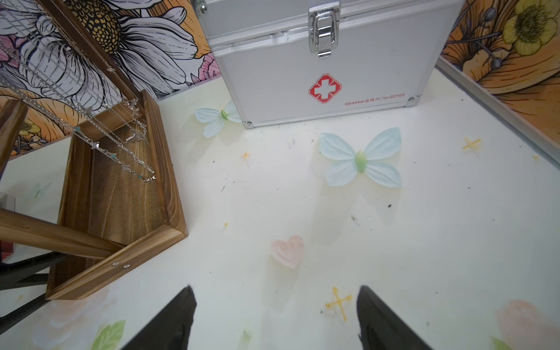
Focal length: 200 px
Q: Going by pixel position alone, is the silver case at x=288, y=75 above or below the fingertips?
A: In the image, the silver case at x=288, y=75 is above the fingertips.
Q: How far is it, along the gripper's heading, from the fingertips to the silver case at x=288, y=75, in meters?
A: To be level with the silver case at x=288, y=75, the gripper must still advance 0.211 meters.
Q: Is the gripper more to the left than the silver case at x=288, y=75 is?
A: Yes
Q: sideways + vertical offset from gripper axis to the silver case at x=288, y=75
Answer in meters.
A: To center the silver case at x=288, y=75 on the tool axis, the gripper moves 0.014 meters right and 0.090 meters up.
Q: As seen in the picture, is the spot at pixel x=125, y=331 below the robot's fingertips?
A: Yes.
